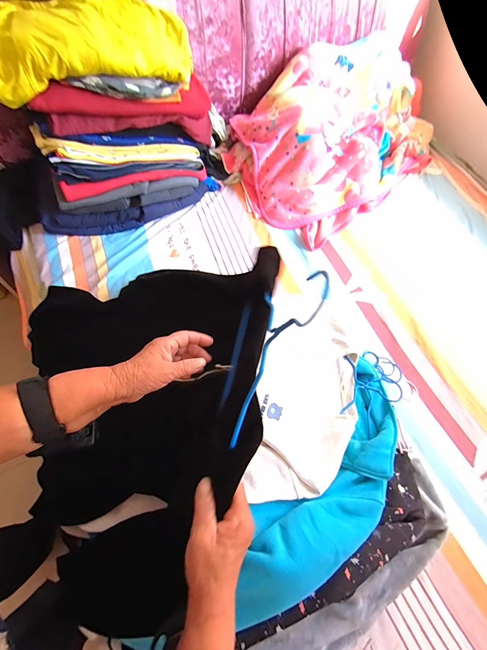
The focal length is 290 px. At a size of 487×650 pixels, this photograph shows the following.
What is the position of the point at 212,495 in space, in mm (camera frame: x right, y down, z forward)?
(-32, 174, 298)

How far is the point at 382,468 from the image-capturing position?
0.549 m

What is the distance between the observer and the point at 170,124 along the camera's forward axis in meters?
0.836

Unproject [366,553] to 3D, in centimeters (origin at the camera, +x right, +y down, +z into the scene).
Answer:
(21.0, 39.1, 49.9)

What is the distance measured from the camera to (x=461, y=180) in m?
1.249

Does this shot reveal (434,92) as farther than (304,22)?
Yes

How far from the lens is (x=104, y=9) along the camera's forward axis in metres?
0.724

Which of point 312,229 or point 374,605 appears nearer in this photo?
point 374,605

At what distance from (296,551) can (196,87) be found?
112.4 cm

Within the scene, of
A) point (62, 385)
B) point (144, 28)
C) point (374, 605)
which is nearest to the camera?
point (62, 385)

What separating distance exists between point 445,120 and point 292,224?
3.336 ft

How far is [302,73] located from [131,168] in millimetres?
726

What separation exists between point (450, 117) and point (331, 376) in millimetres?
1487

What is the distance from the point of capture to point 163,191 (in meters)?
0.921

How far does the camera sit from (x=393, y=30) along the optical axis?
116.3 cm

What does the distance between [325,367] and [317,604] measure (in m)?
0.408

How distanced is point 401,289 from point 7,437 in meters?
1.076

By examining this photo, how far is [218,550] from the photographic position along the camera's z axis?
0.268 meters

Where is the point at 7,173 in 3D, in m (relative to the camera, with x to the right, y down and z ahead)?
(-0.709, -0.454, 0.874)

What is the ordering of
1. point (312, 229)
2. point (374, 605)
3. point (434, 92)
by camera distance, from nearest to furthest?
point (374, 605) < point (312, 229) < point (434, 92)

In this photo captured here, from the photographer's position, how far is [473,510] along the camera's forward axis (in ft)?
2.223

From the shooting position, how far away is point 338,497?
52.7 centimetres

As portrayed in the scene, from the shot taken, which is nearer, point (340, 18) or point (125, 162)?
point (125, 162)
